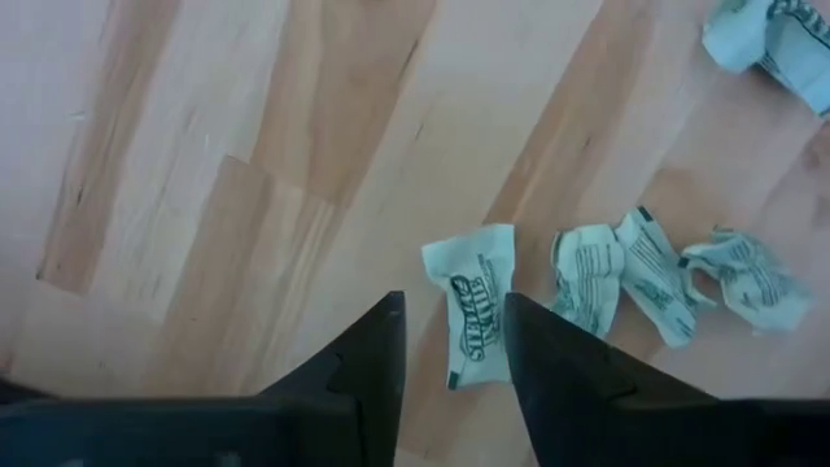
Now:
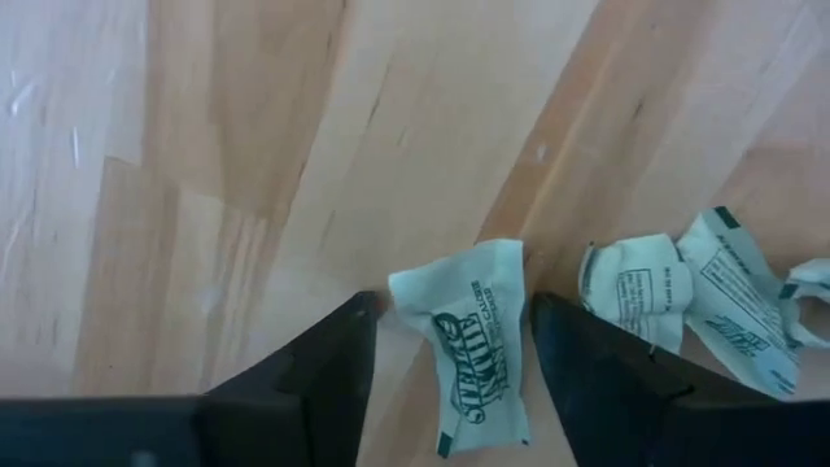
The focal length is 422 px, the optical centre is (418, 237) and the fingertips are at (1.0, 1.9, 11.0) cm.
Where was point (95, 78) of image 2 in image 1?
[230, 101]
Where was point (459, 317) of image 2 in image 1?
[469, 278]
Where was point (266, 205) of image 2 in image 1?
[336, 195]
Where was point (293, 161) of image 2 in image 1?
[360, 164]
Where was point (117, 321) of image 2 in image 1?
[208, 280]
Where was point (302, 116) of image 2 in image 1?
[370, 134]
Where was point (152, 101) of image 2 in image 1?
[266, 119]
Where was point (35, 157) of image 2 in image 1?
[174, 153]
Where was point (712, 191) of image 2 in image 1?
[637, 194]
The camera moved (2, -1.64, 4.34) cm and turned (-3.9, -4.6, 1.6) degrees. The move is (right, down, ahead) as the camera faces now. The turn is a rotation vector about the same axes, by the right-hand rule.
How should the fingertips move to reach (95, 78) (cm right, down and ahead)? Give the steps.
Match in image 1: (230, 101)
Lens distortion: small
Without the rotation = (230, 101) rotated by (3.9, 4.6, -1.6) degrees = (261, 78)
Shift in x = 261 - 95 = 166 px
Pixels from centre = 261 - 418 = -157 px
Depth = (focal length * move right - pixels from centre * move ahead) / shift = (422 * 2 - (-157) * 4.34) / 166 = (844 - (-681.38)) / 166 = 1525.38 / 166 = 9.2 cm
Right of the camera = (x - centre x) * depth / focal length = (95 - 418) * 9.2 / 422 = -7.0 cm
Down from the camera = (y - centre y) * depth / focal length = (78 - 237) * 9.2 / 422 = -3.5 cm
From the fingertips = (right, down, depth) - fingertips = (-7.0, -3.5, 9.2) - (1.0, 1.9, 11.0) = (-8.0, -5.4, -1.8) cm
Between the fingers? no
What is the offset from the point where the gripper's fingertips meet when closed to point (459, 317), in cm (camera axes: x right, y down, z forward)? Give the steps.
Match in image 1: (469, 278)
Lens distortion: small
Without the rotation = (469, 278) rotated by (3.9, 4.6, -1.6) degrees = (504, 248)
Shift in y = 248 - 317 = -69 px
Pixels from centre = 248 - 237 = 11 px
Depth = (focal length * move down - pixels from centre * move ahead) / shift = (422 * (-1.64) - 11 * 4.34) / (-69) = (-692.08 - 47.74) / (-69) = -739.82 / (-69) = 10.7 cm
Right of the camera = (x - centre x) * depth / focal length = (459 - 418) * 10.7 / 422 = 1.0 cm
Down from the camera = (y - centre y) * depth / focal length = (317 - 237) * 10.7 / 422 = 2.0 cm
From the fingertips = (right, down, depth) - fingertips = (1.0, 2.0, 10.7) - (1.0, 1.9, 11.0) = (0.0, 0.1, -0.3) cm
Between the fingers? yes
